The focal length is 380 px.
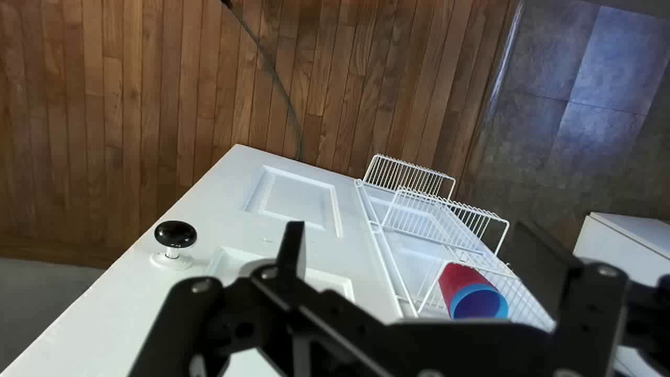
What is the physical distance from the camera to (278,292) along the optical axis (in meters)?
0.11

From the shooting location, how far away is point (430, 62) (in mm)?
1211

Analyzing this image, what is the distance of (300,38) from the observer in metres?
1.17

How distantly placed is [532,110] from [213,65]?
104.0cm

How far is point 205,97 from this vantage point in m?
1.21

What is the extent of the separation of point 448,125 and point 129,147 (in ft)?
3.44

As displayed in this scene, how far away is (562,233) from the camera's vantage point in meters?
1.41

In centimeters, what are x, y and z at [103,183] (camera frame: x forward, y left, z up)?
(128.4, 77.9, 2.3)

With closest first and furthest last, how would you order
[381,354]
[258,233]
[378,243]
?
[381,354], [258,233], [378,243]

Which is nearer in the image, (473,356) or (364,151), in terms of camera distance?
(473,356)

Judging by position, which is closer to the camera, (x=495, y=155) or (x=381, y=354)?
(x=381, y=354)

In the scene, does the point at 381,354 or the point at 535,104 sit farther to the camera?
the point at 535,104

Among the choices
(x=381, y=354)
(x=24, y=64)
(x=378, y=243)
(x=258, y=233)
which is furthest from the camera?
(x=24, y=64)

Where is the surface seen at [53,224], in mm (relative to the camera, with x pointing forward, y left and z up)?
(1321, 975, -116)

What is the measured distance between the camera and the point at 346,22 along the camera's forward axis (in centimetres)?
116.0

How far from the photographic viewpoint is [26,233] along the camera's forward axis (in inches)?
52.23

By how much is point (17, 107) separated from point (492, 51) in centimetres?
149.2

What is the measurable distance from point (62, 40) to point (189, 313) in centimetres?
138.2

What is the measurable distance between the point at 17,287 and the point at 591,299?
70.97 inches

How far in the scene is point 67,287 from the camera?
1.40 meters

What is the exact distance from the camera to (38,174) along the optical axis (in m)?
1.26

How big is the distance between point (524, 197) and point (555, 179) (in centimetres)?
11.9

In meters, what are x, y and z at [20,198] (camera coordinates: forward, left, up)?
(1.285, 1.058, -0.026)
